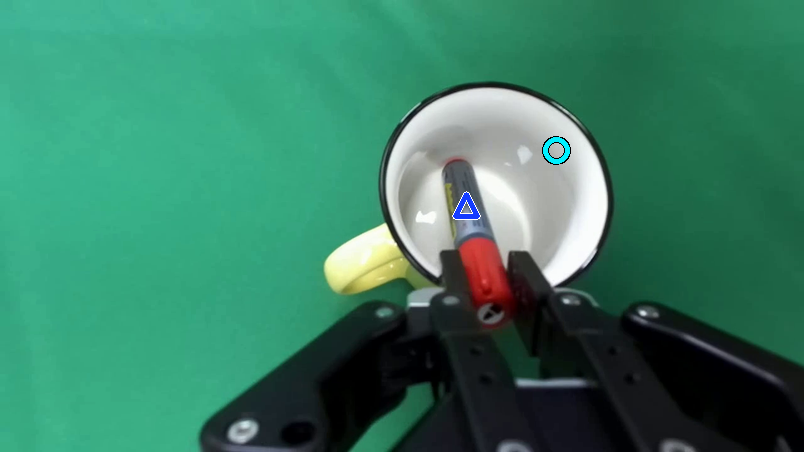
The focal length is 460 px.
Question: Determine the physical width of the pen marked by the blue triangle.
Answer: 14 millimetres

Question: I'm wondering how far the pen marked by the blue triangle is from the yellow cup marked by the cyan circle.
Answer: 44 millimetres

